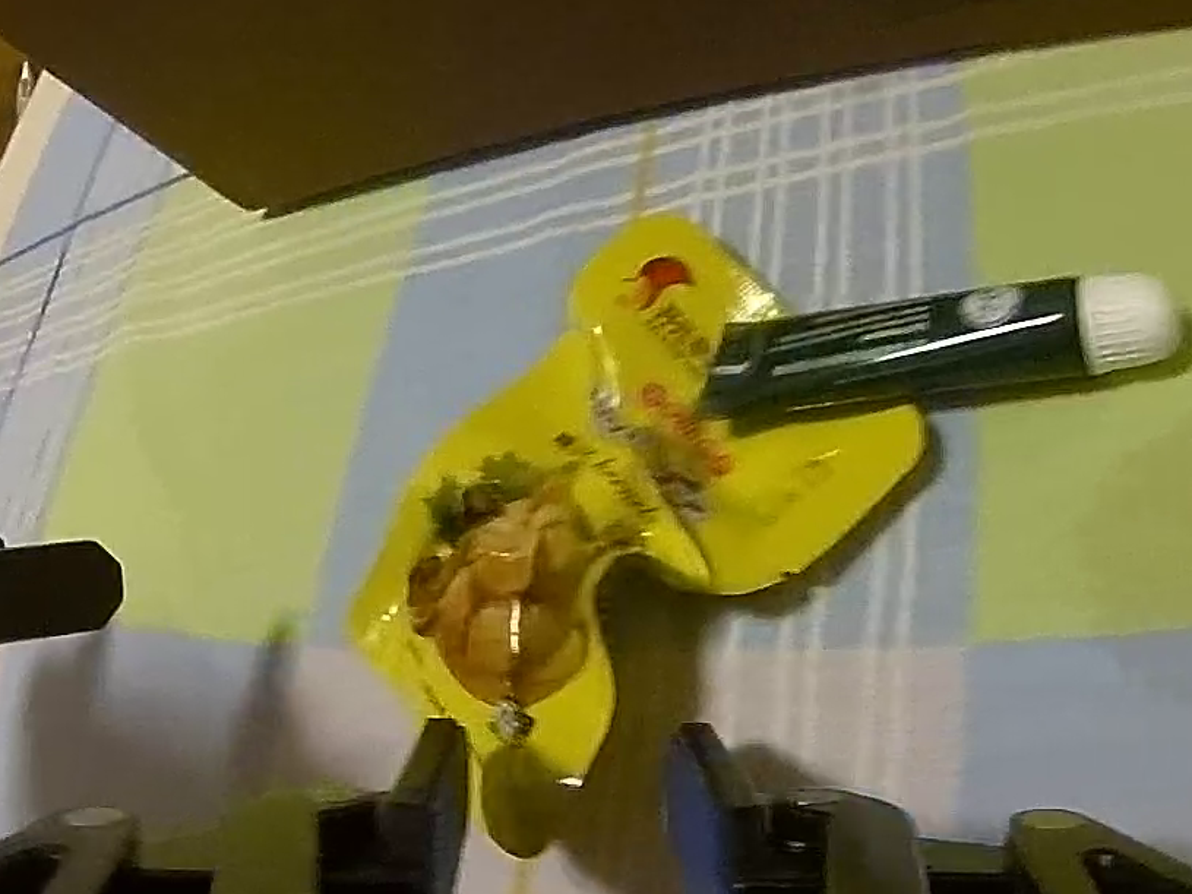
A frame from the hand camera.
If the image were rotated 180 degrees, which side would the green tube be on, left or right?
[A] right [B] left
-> B
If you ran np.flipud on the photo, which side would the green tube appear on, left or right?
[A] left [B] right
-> B
